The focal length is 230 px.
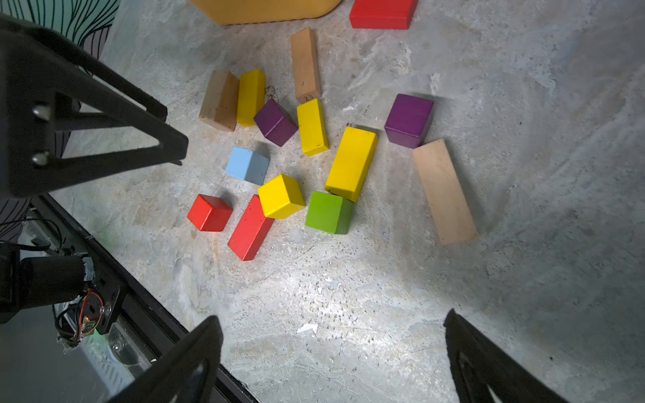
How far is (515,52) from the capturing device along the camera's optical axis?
18.6 centimetres

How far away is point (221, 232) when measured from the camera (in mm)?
268

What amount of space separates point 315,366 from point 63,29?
73.5 centimetres

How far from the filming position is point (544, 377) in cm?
15.1

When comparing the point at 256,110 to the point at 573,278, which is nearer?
the point at 573,278

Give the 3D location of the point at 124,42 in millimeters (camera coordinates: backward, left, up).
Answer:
(-412, 372, 266)

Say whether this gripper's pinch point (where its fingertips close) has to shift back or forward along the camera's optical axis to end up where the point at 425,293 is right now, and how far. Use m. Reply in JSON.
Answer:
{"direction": "forward", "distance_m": 0.088}

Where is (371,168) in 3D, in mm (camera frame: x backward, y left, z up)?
(-215, -41, 27)

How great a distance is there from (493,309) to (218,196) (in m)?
0.29

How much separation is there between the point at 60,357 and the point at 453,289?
553mm

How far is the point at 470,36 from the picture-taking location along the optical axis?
201 millimetres

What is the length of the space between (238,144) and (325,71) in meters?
0.13

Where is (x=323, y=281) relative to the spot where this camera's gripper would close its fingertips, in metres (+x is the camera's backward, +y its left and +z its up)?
(-0.119, 0.004, -0.023)

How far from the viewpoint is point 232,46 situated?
30.8cm

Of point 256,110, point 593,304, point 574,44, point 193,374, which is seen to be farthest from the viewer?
point 256,110

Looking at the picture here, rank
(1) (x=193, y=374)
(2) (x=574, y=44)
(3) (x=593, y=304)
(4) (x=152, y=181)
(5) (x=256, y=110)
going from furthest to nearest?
1. (4) (x=152, y=181)
2. (5) (x=256, y=110)
3. (2) (x=574, y=44)
4. (3) (x=593, y=304)
5. (1) (x=193, y=374)

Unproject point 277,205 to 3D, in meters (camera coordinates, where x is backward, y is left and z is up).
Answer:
(-0.212, 0.046, -0.005)

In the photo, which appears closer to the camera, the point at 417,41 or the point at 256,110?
the point at 417,41

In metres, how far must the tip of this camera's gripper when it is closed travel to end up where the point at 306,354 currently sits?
0.14

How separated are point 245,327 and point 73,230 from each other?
0.38m

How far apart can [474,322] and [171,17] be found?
0.55 meters

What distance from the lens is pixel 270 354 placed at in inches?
8.78

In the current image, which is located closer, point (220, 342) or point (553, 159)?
point (220, 342)

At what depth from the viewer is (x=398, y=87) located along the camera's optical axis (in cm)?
21.7

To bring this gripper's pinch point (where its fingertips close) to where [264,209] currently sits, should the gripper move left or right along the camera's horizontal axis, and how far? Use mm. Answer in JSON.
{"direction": "left", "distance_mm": 61}

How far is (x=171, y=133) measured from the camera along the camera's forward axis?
0.14 m

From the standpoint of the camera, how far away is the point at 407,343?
7.19 inches
